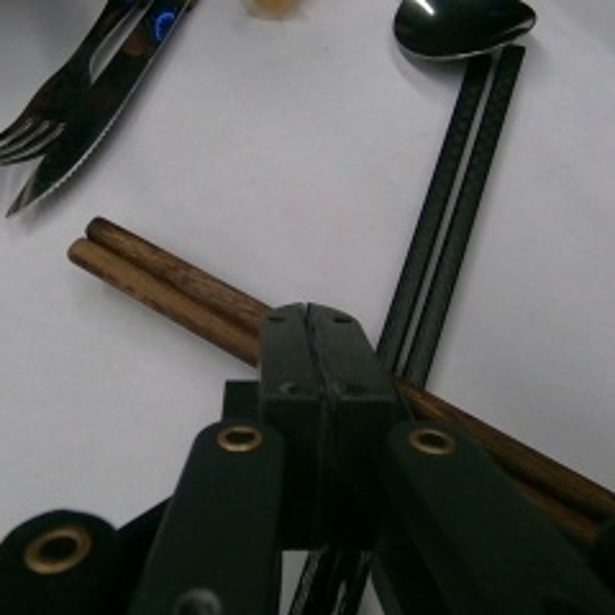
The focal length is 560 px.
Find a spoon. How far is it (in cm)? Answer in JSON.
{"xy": [447, 29], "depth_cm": 16.1}
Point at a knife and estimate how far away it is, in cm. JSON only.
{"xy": [88, 126], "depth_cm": 17.0}
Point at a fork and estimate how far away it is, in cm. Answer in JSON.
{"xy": [24, 139], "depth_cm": 17.4}
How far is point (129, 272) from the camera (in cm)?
13.5
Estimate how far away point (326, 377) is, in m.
0.08
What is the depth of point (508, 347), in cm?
12.0
